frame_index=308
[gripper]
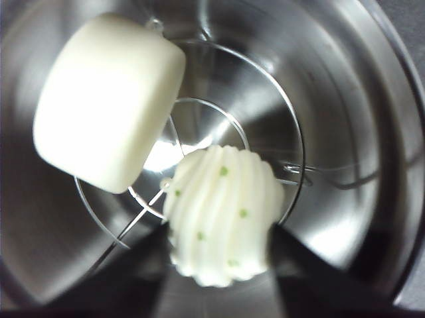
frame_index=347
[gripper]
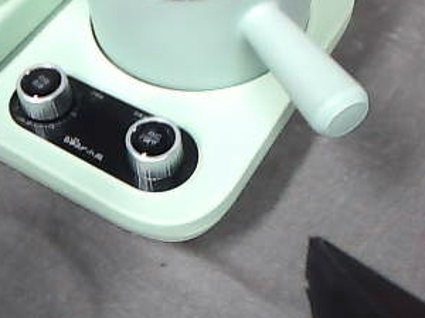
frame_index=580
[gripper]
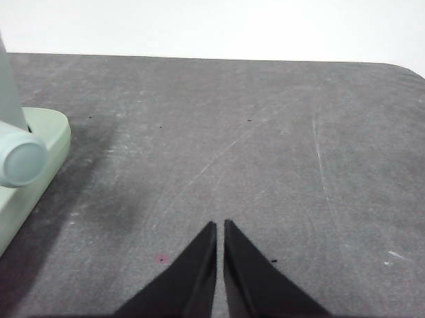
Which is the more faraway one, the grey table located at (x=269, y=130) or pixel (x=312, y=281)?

the grey table located at (x=269, y=130)

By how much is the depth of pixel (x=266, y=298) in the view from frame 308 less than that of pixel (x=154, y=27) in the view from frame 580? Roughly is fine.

0.49 metres

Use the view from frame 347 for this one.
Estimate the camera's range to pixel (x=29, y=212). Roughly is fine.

0.42 metres

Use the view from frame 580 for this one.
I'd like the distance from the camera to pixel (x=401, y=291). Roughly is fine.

0.23 metres

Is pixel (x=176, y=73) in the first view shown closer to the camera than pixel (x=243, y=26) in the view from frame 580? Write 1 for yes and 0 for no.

1

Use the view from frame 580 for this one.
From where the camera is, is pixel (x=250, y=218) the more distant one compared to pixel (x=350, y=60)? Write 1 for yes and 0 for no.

0

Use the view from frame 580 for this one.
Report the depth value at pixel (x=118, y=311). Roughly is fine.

0.07 metres

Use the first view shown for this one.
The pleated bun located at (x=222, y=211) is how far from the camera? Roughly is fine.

0.10 metres

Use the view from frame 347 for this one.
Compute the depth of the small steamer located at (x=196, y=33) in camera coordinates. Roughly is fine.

0.36 metres

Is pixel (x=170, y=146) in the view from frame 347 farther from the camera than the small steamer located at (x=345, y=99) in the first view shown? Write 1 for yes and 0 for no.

1

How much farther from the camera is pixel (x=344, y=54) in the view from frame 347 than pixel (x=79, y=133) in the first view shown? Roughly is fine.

0.41 metres

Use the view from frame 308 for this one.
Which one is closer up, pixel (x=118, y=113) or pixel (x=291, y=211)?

pixel (x=118, y=113)

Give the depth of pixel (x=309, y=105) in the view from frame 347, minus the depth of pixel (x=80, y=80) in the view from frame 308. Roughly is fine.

0.24 metres

